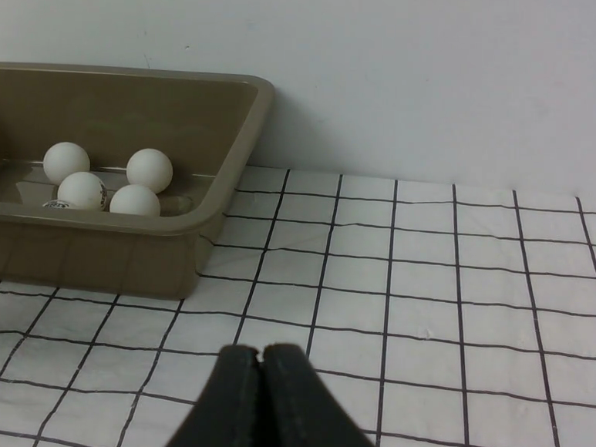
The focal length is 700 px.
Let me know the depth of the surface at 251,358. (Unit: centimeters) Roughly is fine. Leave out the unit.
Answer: 11
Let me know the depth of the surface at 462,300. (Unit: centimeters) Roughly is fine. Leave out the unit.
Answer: 50
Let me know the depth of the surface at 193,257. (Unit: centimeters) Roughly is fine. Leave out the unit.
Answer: 47
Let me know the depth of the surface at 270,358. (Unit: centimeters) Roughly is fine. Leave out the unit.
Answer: 11
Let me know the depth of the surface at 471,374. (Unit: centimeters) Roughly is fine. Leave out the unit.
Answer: 44
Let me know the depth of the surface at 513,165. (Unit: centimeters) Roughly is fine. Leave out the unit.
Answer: 60
